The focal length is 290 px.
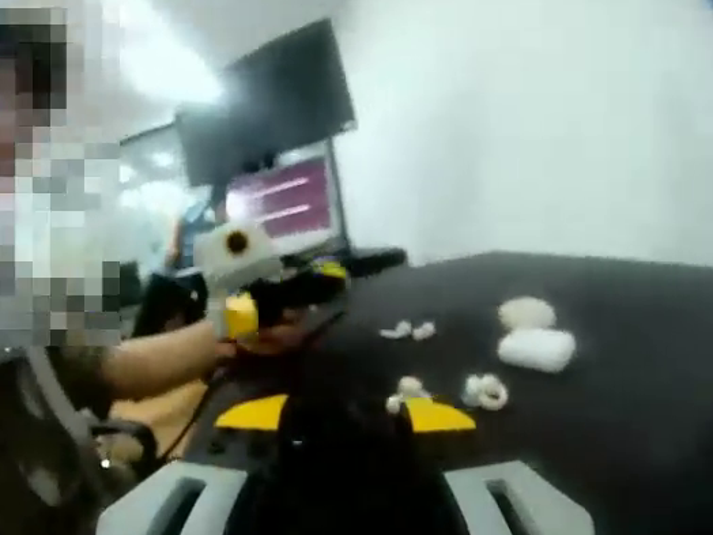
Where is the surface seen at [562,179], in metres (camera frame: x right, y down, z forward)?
(0.461, -0.196, 0.502)

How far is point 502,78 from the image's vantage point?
0.555 meters

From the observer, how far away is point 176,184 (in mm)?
2190

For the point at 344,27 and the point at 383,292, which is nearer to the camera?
the point at 383,292

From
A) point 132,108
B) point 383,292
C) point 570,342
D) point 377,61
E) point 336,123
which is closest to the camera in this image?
point 570,342

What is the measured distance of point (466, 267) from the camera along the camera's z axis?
0.625m

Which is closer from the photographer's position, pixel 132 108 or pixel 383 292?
pixel 383 292

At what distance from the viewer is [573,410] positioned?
115 mm

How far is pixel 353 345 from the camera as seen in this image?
0.296 meters

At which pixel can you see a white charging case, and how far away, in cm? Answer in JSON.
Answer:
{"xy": [536, 350], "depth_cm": 16.9}

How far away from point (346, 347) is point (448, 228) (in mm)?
833

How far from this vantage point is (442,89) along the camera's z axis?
2.613 feet

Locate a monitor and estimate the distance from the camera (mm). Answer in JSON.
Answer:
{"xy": [280, 192], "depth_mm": 794}

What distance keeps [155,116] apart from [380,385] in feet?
9.949

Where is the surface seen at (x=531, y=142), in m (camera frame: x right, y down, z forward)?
(0.422, -0.299, 0.555)

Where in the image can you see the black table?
[645,350]

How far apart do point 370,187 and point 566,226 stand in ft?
3.953

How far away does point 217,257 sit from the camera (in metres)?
0.246

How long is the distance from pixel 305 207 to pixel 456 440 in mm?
744

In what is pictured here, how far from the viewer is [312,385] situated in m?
0.219
